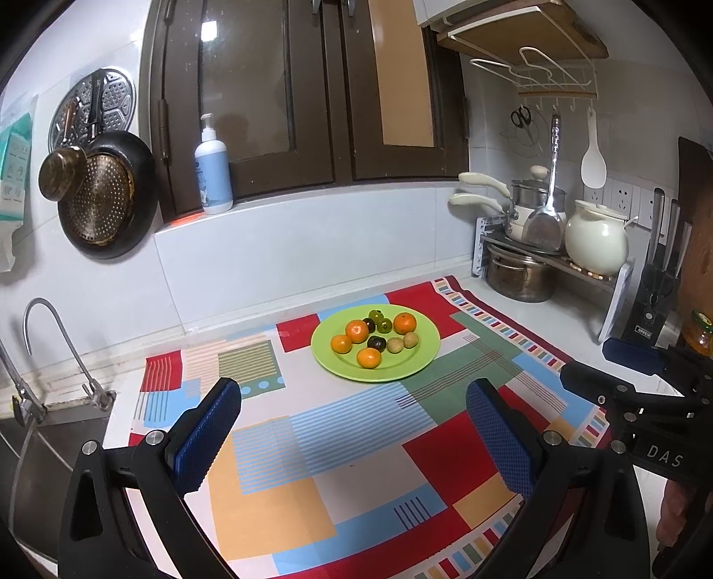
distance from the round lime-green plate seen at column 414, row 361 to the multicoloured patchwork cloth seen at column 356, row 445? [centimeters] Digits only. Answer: 16.3
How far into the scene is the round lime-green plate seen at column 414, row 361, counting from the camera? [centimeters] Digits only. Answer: 40.7
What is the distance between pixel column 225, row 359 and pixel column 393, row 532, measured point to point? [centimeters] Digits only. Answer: 39.7
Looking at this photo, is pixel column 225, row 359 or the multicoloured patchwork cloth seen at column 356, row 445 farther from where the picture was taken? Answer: pixel column 225, row 359
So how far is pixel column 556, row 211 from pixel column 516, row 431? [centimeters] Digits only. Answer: 58.3
